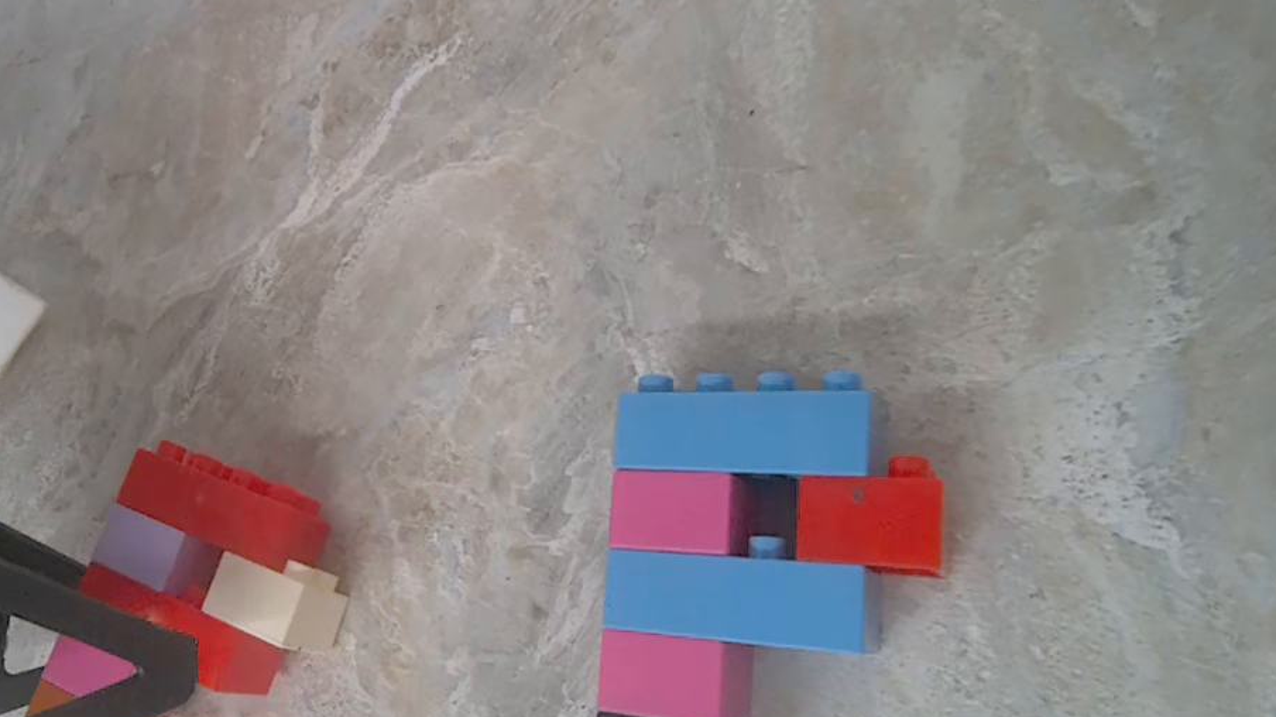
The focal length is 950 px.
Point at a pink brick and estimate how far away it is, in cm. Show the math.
Location: (659, 675)
Endpoints: (600, 672), (749, 687)
Span in pixels = √((749 − 600)² + (687 − 672)²) = 150 px
Physical span ≈ 3.7 cm
Distance from the camera = focal length × physical span / span in pixels = 950 × 3.7 / 150 = 23.4 cm
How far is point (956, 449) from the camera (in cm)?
24.3
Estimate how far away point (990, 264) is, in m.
0.25
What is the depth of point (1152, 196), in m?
0.23
